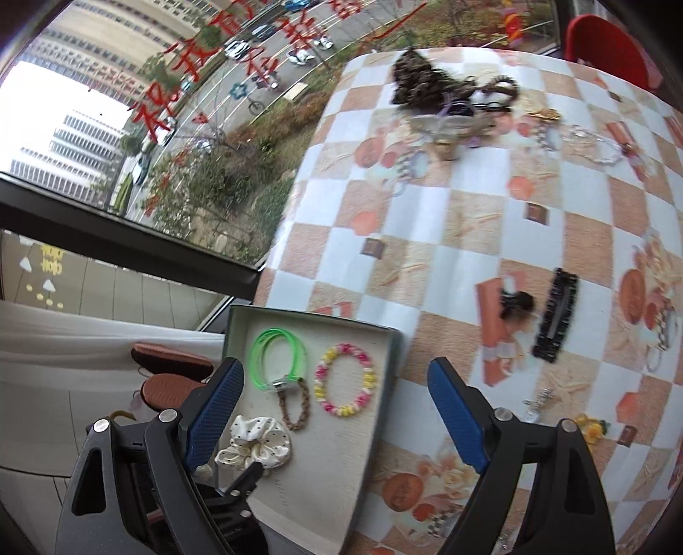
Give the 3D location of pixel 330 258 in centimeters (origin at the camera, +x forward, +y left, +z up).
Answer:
(30.0, 0.5, 3.8)

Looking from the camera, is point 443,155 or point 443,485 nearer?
point 443,485

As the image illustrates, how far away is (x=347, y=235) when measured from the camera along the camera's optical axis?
11.60 inches

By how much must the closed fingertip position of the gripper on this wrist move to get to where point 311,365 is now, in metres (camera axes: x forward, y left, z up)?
(0.152, 0.026, -0.045)

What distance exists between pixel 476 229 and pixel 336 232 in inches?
6.22

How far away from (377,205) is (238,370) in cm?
24.0

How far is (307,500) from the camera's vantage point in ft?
0.80

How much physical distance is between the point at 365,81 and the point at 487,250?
35.4cm

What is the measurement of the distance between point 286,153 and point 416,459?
1.80 m

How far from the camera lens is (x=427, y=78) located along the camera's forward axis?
0.775 ft

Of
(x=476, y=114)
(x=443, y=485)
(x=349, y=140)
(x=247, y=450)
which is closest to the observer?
(x=443, y=485)

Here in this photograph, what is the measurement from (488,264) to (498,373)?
0.10 m

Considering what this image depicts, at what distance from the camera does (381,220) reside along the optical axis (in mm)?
277

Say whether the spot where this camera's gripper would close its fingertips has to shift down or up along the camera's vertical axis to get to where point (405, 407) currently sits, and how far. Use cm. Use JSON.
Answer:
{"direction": "down", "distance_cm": 7.3}

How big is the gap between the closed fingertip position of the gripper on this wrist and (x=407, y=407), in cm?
13.8

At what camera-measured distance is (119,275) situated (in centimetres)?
255.0

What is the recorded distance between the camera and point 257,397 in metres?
0.31

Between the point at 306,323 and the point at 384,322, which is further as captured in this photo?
the point at 306,323

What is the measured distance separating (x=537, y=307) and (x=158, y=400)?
66.1 cm

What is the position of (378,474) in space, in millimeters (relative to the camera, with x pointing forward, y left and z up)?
(221, -46, -188)

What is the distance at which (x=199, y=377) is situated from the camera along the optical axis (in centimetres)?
64.4

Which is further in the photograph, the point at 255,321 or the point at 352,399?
the point at 255,321

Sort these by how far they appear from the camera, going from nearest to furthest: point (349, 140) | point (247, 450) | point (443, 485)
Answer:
point (443, 485) < point (247, 450) < point (349, 140)

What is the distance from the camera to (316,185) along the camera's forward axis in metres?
0.34

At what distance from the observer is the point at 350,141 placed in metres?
0.32

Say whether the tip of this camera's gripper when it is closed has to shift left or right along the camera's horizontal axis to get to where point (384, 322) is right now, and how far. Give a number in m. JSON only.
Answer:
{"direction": "right", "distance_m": 0.048}

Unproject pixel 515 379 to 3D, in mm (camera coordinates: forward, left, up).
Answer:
(179, -158, -76)
